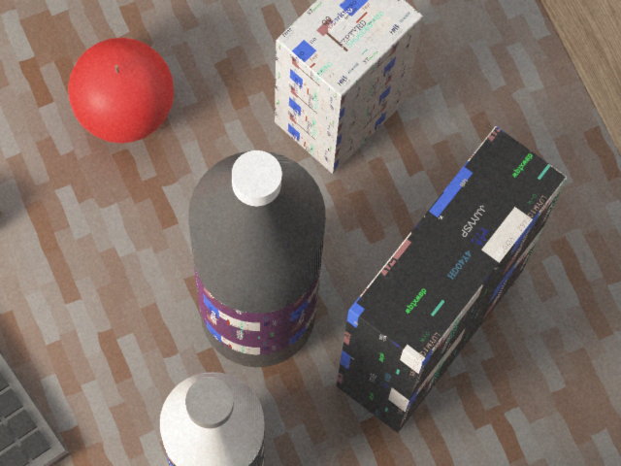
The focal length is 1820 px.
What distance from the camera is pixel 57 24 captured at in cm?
145.6

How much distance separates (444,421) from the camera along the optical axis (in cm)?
136.5

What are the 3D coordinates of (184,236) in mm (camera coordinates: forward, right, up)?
(1404, -97, -3)

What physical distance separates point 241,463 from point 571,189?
385 mm

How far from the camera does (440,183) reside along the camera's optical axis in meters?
1.42

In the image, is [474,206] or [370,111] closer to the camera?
[474,206]

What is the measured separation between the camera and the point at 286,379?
1.37 meters

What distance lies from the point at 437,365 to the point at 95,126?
324 millimetres

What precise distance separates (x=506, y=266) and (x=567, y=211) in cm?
20.2

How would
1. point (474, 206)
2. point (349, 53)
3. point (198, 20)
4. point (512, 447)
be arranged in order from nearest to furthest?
point (474, 206)
point (349, 53)
point (512, 447)
point (198, 20)

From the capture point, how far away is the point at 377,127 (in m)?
1.43

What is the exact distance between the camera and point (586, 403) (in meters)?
1.37

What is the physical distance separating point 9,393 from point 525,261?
0.40 m

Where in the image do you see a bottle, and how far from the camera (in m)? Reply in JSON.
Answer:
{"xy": [257, 255], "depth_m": 1.137}

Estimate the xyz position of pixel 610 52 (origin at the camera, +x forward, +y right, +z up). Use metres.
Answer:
(2.448, 0.403, 0.242)

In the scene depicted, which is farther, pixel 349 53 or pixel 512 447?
pixel 512 447

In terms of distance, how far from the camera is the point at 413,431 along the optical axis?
136.2 cm

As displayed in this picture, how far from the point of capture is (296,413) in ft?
4.48
